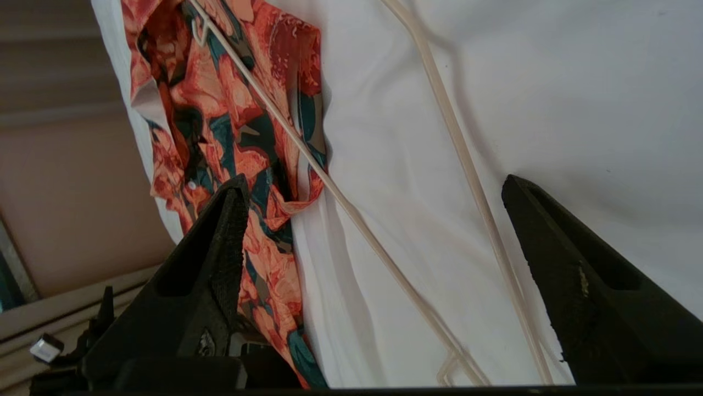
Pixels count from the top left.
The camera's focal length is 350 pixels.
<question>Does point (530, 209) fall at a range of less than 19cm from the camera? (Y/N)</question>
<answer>Y.</answer>
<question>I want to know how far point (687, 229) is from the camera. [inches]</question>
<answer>Approx. 3.6in.</answer>
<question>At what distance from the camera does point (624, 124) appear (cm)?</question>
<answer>Approx. 9.5cm.</answer>
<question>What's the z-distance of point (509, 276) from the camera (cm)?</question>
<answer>Approx. 13.5cm.</answer>
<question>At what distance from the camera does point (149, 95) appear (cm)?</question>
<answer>Approx. 37.7cm.</answer>
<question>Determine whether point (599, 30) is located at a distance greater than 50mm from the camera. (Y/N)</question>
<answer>Y.</answer>
